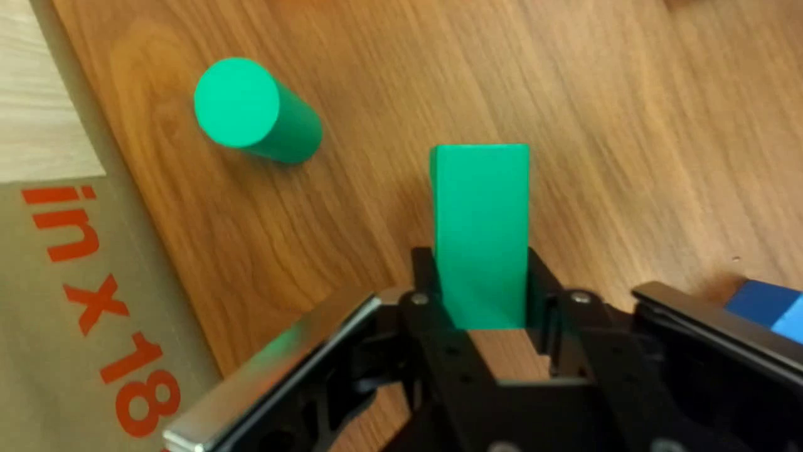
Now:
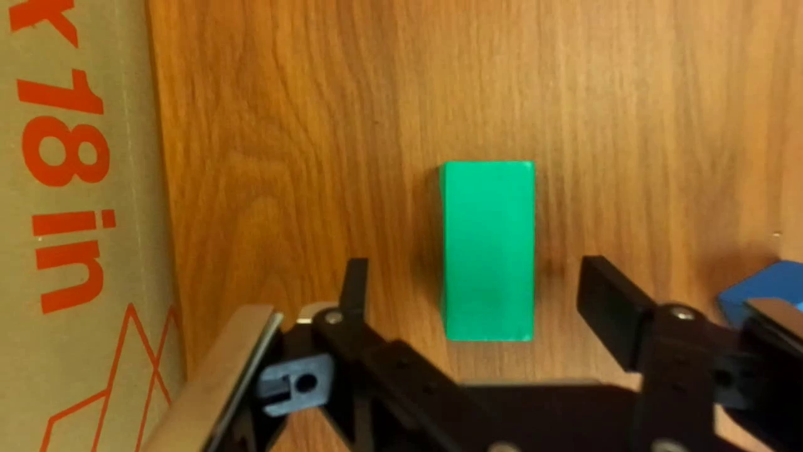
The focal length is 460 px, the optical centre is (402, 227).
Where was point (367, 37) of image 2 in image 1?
[343, 216]
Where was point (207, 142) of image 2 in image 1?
[247, 342]
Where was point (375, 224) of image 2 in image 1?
hidden
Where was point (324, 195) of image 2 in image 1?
hidden
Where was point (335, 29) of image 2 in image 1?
[316, 218]
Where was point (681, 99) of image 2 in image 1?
[613, 176]
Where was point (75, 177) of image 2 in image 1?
[159, 419]
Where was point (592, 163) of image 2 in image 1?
[560, 252]
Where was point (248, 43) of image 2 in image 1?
[252, 253]
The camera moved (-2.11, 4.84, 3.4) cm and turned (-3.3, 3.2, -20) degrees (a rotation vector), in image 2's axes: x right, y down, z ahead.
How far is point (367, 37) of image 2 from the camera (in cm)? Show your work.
In image 1: (343, 216)
Lens distortion: small
Without the rotation = (343, 216) rotated by (3.3, -3.2, 20) degrees = (329, 165)
Shift in y = 165 - 37 = 128 px
Pixels from centre = 165 - 227 = -62 px
Depth = (focal length × move down - pixels from centre × move ahead) / shift = (460 × 4.84 - (-62) × 3.4) / 128 = (2226.4 - (-210.8)) / 128 = 2437.2 / 128 = 19.0 cm
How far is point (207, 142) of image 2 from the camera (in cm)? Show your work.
In image 1: (247, 342)
Lens distortion: small
Without the rotation = (247, 342) rotated by (3.3, -3.2, 20) degrees = (194, 252)
Shift in y = 252 - 142 = 110 px
Pixels from centre = 252 - 227 = 25 px
Depth = (focal length × move down - pixels from centre × move ahead) / shift = (460 × 4.84 - 25 × 3.4) / 110 = (2226.4 - 85) / 110 = 2141.4 / 110 = 19.5 cm
